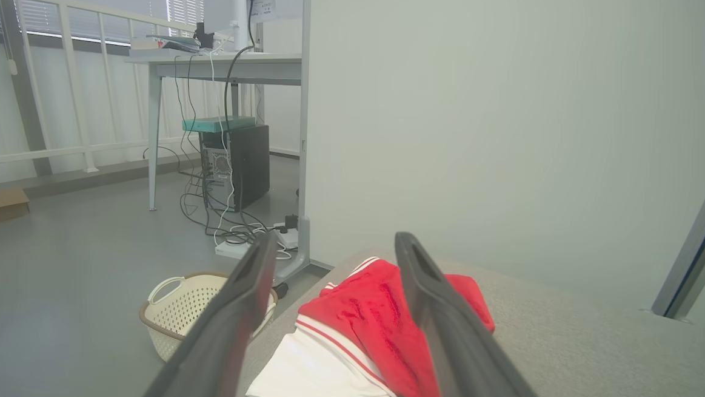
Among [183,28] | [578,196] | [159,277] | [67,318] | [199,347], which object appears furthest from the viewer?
[183,28]

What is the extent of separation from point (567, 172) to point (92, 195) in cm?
244.3

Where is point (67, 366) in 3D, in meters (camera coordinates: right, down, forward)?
(-0.708, 0.415, 0.651)

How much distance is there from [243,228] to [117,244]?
55.3cm

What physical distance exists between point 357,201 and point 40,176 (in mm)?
2235

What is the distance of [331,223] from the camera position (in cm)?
101.9

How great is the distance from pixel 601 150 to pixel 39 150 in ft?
8.97

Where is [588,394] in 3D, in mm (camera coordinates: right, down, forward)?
(233, 193, 278)

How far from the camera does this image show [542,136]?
0.69 m

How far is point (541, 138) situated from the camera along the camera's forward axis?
27.28 inches

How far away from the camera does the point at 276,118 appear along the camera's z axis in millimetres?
3055

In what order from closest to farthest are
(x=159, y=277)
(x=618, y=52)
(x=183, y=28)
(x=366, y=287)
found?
(x=366, y=287)
(x=618, y=52)
(x=159, y=277)
(x=183, y=28)

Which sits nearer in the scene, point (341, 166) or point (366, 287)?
point (366, 287)

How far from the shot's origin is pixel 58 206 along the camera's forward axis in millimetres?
1605

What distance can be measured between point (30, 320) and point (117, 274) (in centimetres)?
28.5

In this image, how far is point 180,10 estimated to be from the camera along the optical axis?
7.332 feet

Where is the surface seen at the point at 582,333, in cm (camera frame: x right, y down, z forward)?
(29.2, 17.1, 36.7)

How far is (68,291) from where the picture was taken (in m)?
0.93

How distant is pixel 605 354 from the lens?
331mm

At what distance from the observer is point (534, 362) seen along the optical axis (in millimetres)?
314

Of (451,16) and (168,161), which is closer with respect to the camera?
(451,16)

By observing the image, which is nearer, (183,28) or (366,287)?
(366,287)

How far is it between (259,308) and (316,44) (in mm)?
933
